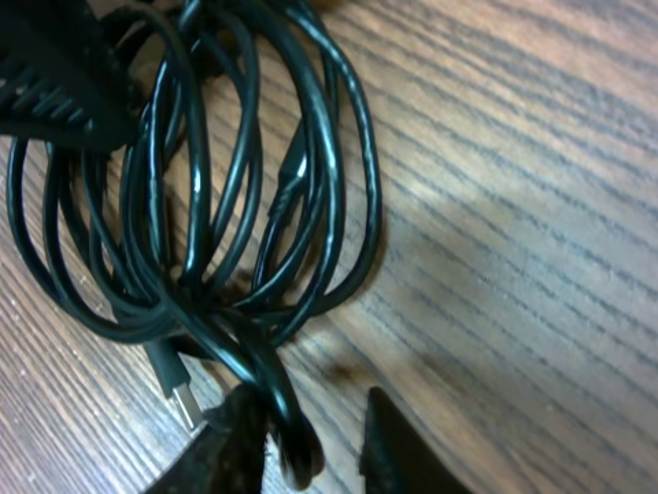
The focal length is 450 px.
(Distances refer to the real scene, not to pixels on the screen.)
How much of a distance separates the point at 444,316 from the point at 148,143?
11.3 centimetres

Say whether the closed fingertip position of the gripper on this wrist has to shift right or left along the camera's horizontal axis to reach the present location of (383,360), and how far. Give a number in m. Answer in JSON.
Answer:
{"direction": "right", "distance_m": 0.019}

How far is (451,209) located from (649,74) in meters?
0.066

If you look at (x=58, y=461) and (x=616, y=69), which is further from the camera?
(x=58, y=461)

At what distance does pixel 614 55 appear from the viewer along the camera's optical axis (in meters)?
0.130

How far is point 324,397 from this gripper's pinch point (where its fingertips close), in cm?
4.8

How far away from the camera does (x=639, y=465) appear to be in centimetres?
12.1

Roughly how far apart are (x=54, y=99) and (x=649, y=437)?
0.626 ft

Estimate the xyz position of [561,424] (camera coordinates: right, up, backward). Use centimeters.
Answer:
(6.5, -5.0, -12.6)

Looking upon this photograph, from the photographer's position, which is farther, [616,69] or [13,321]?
[13,321]

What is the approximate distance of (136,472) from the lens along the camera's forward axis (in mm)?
155

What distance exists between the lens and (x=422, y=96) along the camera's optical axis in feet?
0.464

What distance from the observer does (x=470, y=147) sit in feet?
0.449

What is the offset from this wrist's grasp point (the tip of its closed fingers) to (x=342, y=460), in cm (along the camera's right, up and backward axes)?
(0.6, -3.2, -4.4)

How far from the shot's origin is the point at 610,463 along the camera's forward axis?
12.2 centimetres

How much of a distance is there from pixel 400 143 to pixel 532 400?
8.5cm

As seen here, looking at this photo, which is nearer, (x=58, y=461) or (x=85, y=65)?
(x=85, y=65)

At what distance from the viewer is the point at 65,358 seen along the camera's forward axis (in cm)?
16.6

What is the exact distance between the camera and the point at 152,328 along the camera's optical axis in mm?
132

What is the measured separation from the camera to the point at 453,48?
0.461 feet

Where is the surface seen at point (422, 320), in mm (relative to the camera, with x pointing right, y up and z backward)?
(28, -22, -136)

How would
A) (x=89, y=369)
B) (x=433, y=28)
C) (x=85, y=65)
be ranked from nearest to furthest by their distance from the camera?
(x=85, y=65) < (x=433, y=28) < (x=89, y=369)

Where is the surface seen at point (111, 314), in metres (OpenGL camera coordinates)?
(-0.080, -0.025, -0.162)

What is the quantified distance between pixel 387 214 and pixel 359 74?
1.88 inches

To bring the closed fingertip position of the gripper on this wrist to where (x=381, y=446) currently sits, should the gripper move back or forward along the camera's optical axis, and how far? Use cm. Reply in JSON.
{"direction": "back", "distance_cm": 2.5}

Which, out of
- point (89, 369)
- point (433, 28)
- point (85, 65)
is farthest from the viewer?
point (89, 369)

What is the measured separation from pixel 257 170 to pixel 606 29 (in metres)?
0.111
